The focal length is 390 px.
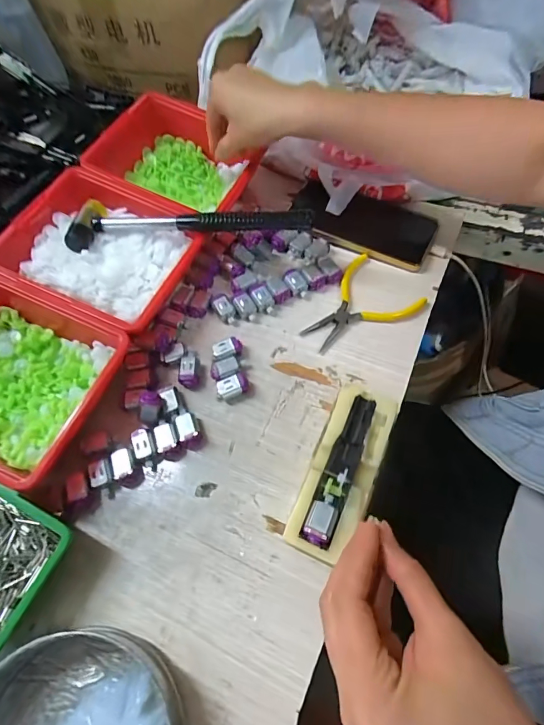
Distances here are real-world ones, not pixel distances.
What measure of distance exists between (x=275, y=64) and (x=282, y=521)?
1.776ft

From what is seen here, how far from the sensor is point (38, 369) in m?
0.355

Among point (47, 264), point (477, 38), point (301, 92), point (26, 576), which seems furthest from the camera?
point (477, 38)

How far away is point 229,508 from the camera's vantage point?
0.315 meters

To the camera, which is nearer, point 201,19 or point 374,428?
point 374,428

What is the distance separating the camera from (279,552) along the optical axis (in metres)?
0.297

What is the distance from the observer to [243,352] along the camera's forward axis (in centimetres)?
37.8

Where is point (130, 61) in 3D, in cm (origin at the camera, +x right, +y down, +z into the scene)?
(-18.9, -40.1, 51.3)

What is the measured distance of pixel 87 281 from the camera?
36.6cm

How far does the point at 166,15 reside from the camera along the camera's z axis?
45.7 centimetres

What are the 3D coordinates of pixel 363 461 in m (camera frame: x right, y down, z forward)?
(0.072, 0.077, 0.302)

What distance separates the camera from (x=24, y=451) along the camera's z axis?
0.999ft

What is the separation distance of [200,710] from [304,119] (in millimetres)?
461

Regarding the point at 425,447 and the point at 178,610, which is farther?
the point at 425,447

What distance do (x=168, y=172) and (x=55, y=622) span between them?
461 millimetres

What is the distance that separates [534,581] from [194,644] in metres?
0.261

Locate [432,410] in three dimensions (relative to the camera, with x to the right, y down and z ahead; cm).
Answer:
(19.7, 5.9, 47.4)

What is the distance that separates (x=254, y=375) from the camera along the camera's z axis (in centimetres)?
37.0

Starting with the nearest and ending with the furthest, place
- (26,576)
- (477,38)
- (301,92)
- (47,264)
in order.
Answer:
(26,576) → (301,92) → (47,264) → (477,38)

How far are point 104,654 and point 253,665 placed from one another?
0.105 meters

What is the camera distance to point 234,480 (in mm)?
324

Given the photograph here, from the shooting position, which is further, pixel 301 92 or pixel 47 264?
pixel 47 264

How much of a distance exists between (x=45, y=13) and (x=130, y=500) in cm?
60.5
